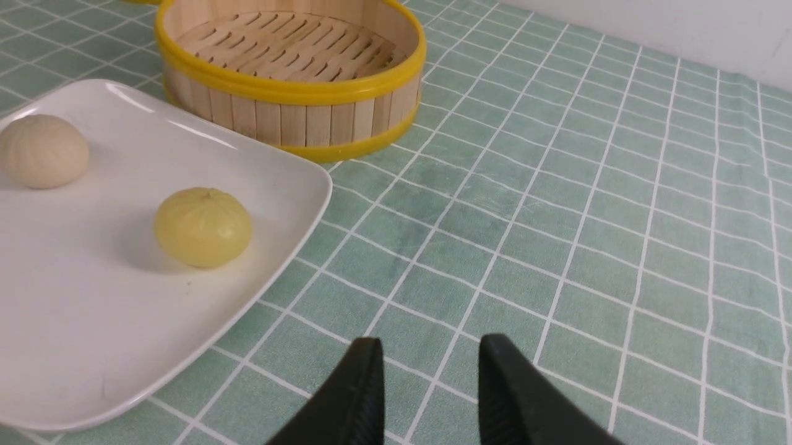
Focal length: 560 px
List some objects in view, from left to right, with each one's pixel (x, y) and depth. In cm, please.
1. white tray: [95, 319], 31.1 cm
2. yellow potato: [203, 227], 32.3 cm
3. round bamboo basket: [316, 80], 48.5 cm

